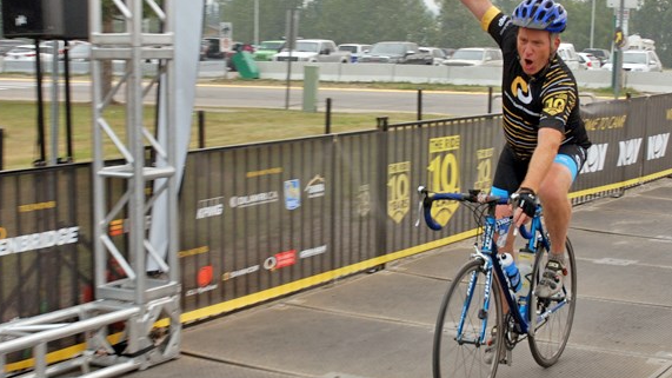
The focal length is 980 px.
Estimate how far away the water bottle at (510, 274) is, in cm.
558.2
